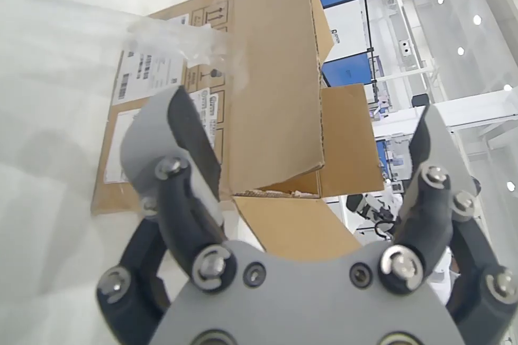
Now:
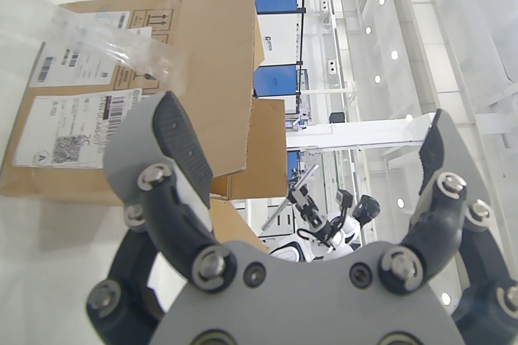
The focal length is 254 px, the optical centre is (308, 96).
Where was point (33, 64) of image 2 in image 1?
[114, 83]
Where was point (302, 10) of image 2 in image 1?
out of view
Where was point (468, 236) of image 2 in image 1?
on the gripper
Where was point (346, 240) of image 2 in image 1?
hidden
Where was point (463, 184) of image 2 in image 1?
on the gripper
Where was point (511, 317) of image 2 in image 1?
on the gripper
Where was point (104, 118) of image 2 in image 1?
hidden
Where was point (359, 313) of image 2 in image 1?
on the gripper
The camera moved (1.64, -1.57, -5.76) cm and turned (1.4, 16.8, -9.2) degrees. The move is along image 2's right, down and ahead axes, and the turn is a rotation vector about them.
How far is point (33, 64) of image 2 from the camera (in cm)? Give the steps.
Match in image 1: (114, 83)
Lens distortion: too large to triangulate
Depth by eye ≈ 27.0 cm
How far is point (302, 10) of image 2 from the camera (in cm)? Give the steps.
Match in image 1: out of view, so can't triangulate
Depth by eye ≈ 332.9 cm
